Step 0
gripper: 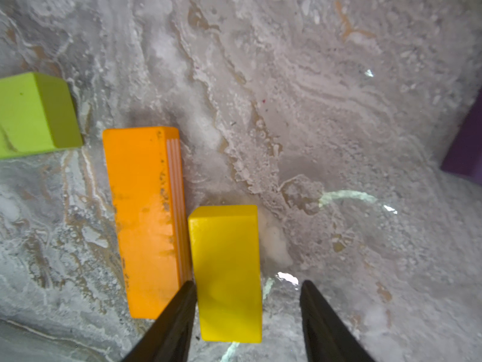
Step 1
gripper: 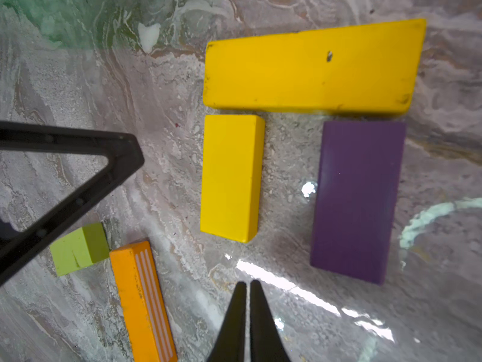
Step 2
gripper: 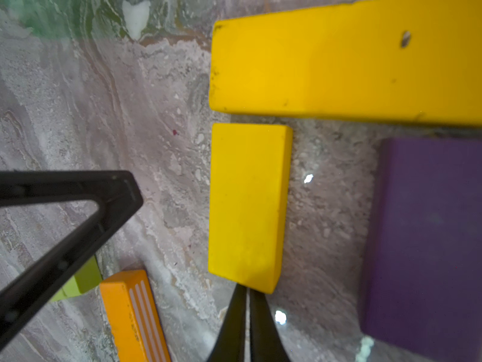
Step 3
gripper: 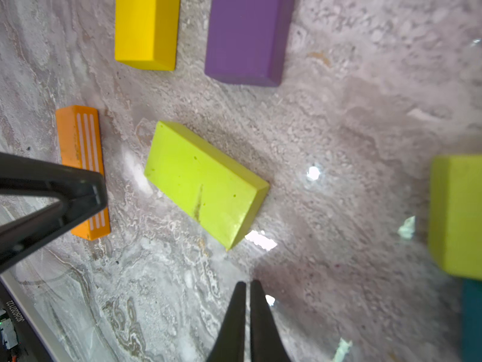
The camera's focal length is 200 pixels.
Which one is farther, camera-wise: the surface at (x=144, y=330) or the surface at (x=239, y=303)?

surface at (x=144, y=330)

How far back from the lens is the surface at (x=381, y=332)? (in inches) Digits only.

3.1

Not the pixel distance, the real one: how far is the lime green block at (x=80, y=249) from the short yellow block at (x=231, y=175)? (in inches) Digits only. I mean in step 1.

6.0

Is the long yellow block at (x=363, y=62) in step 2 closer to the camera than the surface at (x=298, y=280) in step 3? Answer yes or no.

yes

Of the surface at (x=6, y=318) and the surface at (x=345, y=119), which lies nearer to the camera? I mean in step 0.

surface at (x=345, y=119)

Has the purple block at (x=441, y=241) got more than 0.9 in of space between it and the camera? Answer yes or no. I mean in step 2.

yes

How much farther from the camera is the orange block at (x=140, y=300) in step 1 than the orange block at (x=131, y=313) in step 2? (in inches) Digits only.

1.0

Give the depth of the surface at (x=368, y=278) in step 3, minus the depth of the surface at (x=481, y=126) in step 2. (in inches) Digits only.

1.1

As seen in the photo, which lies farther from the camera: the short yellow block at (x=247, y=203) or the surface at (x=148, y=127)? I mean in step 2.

surface at (x=148, y=127)

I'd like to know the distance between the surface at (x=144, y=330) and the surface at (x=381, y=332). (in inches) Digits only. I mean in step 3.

6.1

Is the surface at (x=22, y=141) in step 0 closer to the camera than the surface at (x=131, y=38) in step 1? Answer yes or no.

yes

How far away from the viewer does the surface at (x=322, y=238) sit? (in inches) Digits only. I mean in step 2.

3.2

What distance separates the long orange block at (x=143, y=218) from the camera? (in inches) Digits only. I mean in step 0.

3.6

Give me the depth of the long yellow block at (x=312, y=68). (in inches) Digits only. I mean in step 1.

3.3

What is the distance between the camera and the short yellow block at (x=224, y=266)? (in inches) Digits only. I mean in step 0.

3.6

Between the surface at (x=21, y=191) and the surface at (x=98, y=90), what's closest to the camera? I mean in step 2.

surface at (x=21, y=191)

